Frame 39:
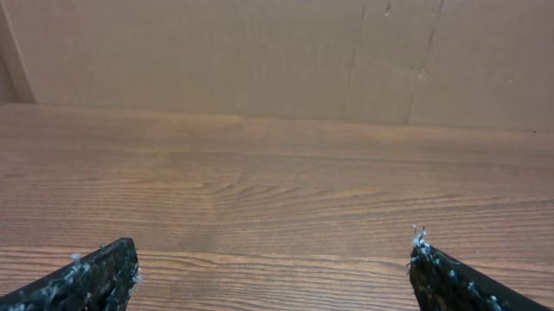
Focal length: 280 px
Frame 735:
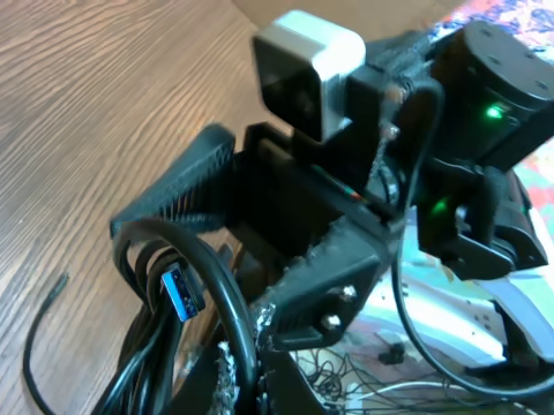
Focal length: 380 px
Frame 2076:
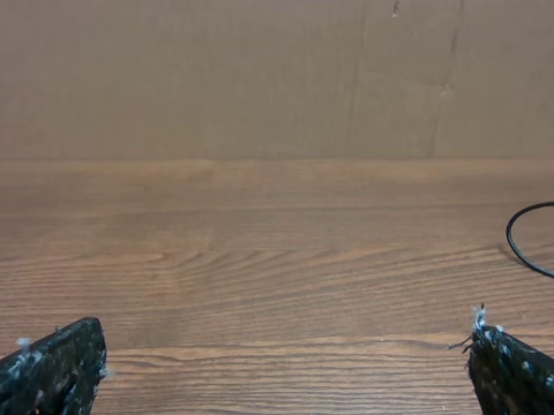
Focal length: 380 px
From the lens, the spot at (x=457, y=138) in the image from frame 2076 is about 621 millimetres away.
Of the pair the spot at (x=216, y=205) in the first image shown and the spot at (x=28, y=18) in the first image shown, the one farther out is the spot at (x=28, y=18) in the first image shown.
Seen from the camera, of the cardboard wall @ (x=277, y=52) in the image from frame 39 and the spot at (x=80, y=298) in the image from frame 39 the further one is the cardboard wall @ (x=277, y=52) in the image from frame 39.
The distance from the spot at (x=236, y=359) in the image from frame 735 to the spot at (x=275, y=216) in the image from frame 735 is 127 millimetres.
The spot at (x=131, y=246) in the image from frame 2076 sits 414 millimetres from the camera.
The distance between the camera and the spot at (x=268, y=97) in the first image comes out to 603 millimetres.
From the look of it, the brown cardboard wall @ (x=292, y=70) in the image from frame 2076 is 561 millimetres from the camera.
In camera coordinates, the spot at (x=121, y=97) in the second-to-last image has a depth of 478 millimetres.
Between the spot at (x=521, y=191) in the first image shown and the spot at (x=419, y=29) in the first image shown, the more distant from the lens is the spot at (x=419, y=29) in the first image shown.
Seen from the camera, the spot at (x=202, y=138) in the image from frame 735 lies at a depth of 194 millimetres.
